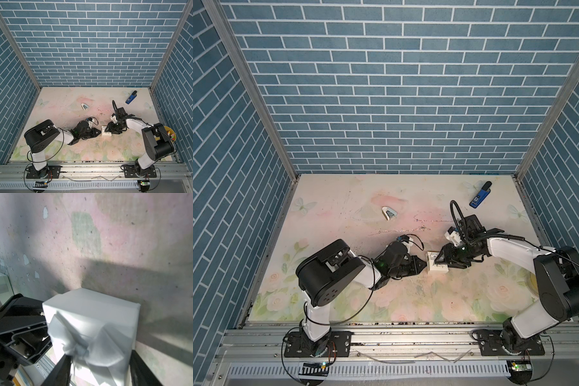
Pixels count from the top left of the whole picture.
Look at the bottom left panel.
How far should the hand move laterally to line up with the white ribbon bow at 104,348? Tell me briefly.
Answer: Looks like 4 mm right.
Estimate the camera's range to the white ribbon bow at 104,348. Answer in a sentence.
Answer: The depth is 72 mm.
